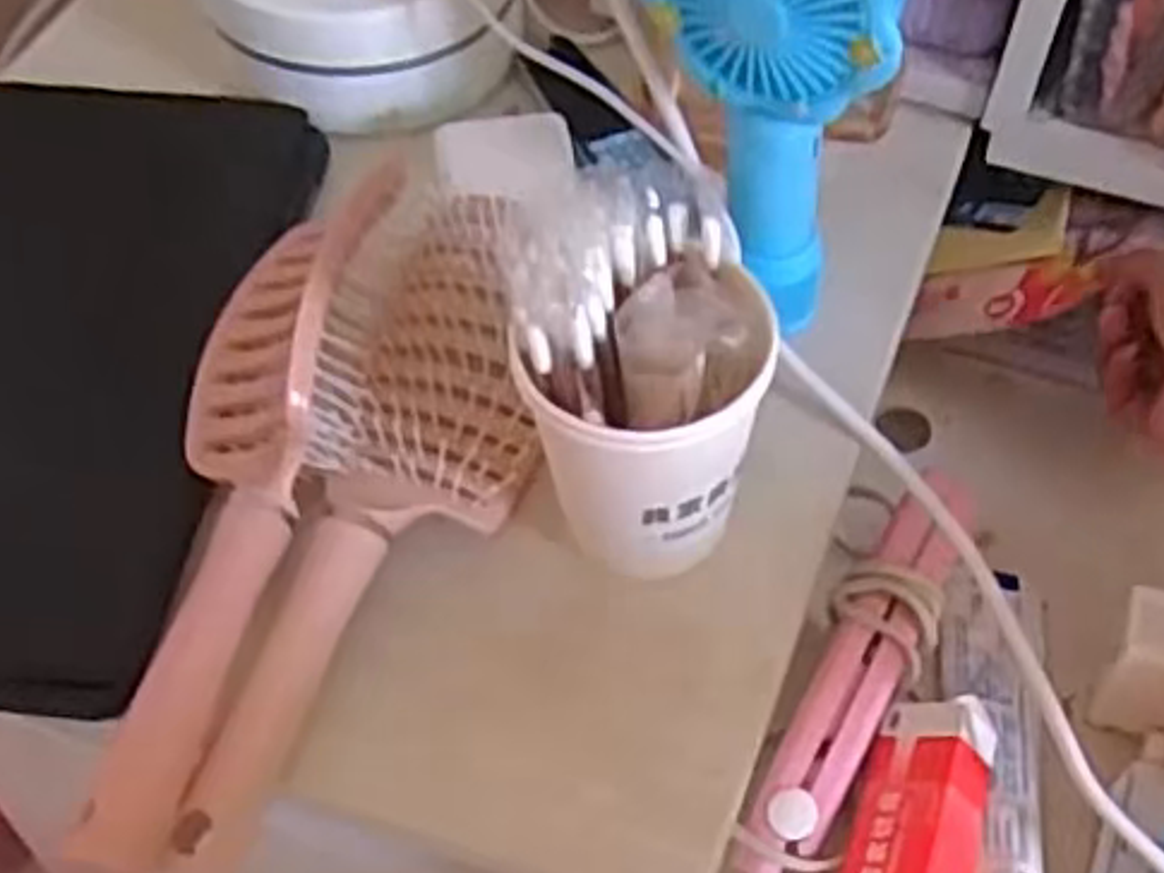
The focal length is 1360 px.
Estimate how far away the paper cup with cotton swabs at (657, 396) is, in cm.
40.2
